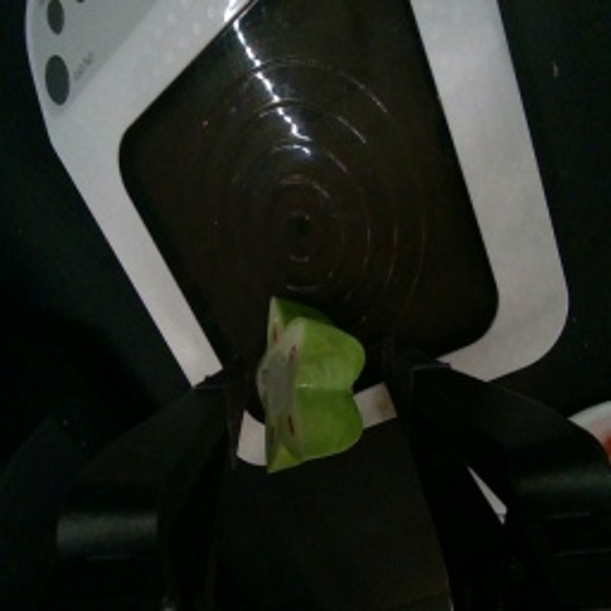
Q1. What's the camera's distance to the spot at (106, 519)? (Unit: cm)
A1. The photo places the spot at (106, 519) at a depth of 6.9 centimetres.

Q2. What's the camera's distance to the spot at (82, 547)? (Unit: cm)
A2. The photo places the spot at (82, 547) at a depth of 6.9 centimetres.

Q3. What's the camera's distance to the spot at (110, 545)? (Unit: cm)
A3. The photo places the spot at (110, 545) at a depth of 6.9 centimetres.

Q4. What's the camera's distance to the spot at (120, 542)? (Unit: cm)
A4. The photo places the spot at (120, 542) at a depth of 6.9 centimetres.

Q5. What's the camera's distance to the spot at (562, 511)? (Unit: cm)
A5. The photo places the spot at (562, 511) at a depth of 7.1 centimetres.

